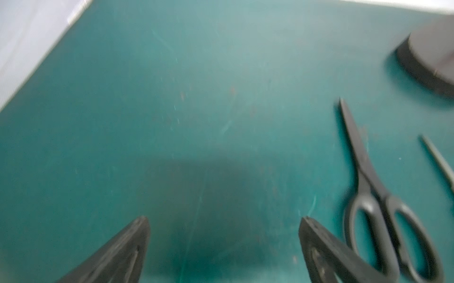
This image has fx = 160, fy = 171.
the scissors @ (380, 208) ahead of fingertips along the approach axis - 4.1 centimeters
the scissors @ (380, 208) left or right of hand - Right
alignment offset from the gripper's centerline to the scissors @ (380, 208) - Right by 14.6 centimeters / down by 3.6 centimeters
